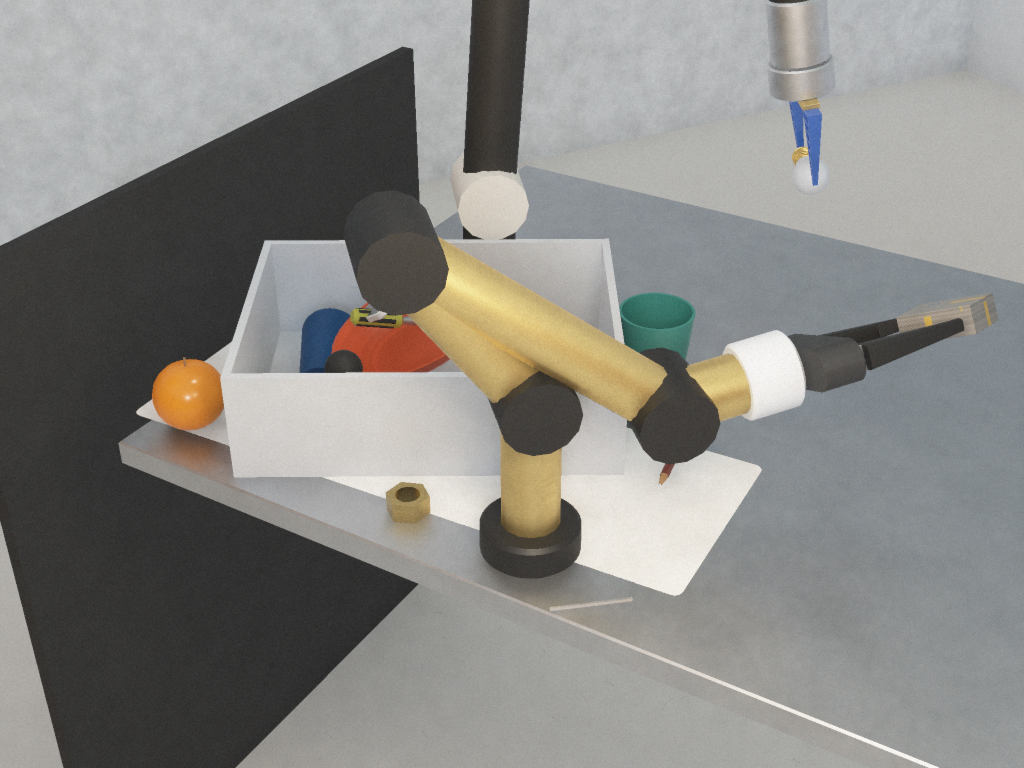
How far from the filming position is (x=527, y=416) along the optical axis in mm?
1180

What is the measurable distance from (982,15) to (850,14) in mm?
578

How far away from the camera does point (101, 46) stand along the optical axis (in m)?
3.525

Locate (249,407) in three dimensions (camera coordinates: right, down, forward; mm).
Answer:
(-260, 23, 1363)

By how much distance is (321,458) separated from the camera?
1.397 metres

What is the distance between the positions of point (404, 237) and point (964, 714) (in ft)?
1.966

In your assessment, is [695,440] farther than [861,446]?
No

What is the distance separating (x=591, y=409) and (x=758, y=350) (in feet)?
0.690

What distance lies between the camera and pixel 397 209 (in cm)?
109.7

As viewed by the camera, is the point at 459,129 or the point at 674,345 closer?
the point at 674,345

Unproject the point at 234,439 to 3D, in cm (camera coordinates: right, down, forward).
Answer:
(-27.9, 5.6, 138.4)

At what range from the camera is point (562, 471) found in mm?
1408

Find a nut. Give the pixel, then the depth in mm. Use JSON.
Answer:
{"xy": [408, 502], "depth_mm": 1339}

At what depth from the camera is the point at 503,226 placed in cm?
164.6

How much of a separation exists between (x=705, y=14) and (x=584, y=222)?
2.663m

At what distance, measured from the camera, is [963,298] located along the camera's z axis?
128.5 centimetres

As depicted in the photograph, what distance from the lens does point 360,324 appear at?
4.793 ft

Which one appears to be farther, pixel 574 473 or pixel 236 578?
pixel 236 578
